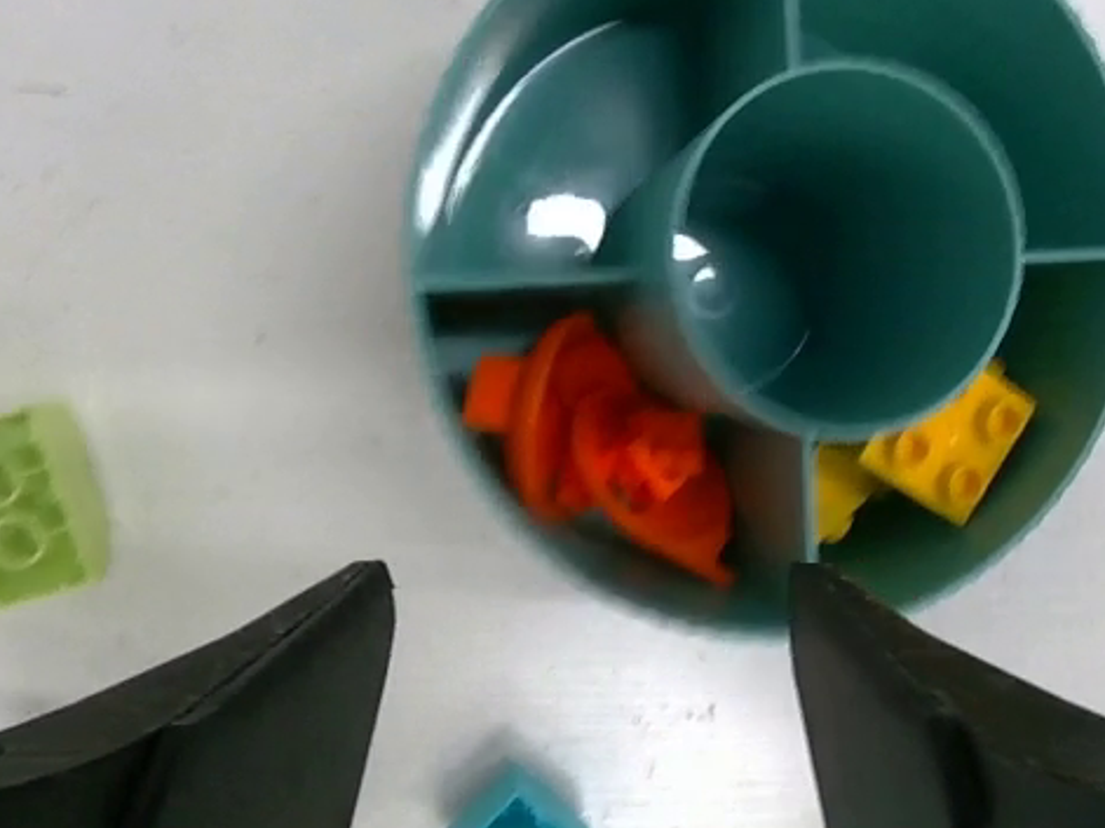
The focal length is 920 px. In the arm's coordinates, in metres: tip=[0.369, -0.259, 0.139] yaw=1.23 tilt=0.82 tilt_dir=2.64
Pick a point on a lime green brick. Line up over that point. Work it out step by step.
Lime green brick: at (10, 482)
Where the gripper would land: (563, 552)
Gap right in the image: about -0.132 m
Gap up in the image: about 0.010 m
Image right, in the arm's axes = (cos(yaw), sin(yaw)) = (cos(1.23), sin(1.23)) = (0.334, 0.942)
Image up, in the arm's axes = (-sin(yaw), cos(yaw)) = (-0.942, 0.334)
Move = gap right * image right + gap up * image up = -0.132 * (0.334, 0.942) + 0.010 * (-0.942, 0.334) = (-0.054, -0.121) m
Target = tip + move = (0.369, -0.259) + (-0.054, -0.121) = (0.315, -0.380) m
Length of the move = sqrt((-0.054)^2 + (-0.121)^2) = 0.133 m
Lined up already (within 0.02 m)? 0.133 >= 0.02, so no
